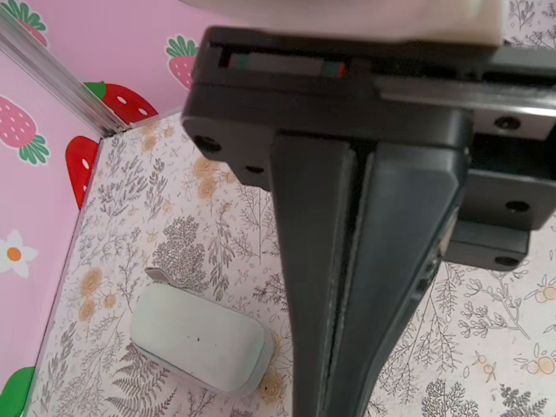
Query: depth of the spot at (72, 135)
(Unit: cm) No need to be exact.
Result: 76
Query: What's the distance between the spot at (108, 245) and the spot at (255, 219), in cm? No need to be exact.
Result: 24
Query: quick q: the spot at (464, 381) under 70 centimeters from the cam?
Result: yes
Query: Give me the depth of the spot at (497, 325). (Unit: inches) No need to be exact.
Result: 13
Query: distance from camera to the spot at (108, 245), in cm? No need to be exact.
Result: 62
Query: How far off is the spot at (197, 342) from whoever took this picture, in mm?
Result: 402
